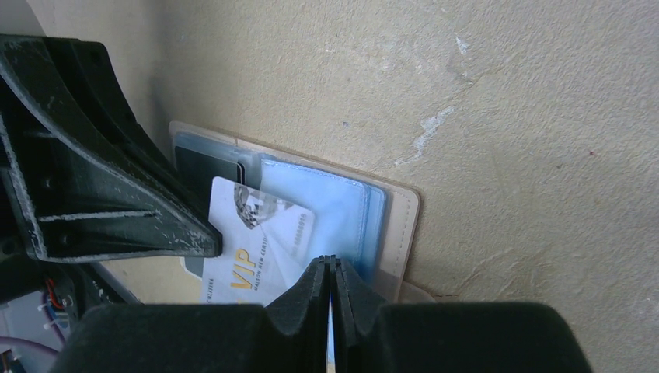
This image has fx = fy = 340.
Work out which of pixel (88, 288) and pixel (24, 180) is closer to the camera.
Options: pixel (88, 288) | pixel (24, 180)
pixel (24, 180)
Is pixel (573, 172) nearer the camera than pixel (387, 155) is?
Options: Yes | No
Yes
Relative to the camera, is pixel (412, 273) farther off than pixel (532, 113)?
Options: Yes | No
Yes
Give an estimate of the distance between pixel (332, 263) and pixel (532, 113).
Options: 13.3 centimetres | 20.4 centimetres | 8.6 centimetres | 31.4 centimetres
8.6 centimetres
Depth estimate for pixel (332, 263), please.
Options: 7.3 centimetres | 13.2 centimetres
13.2 centimetres
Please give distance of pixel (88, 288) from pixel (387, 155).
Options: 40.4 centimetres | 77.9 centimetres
40.4 centimetres
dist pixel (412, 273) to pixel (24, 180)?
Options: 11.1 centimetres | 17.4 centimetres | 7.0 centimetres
17.4 centimetres
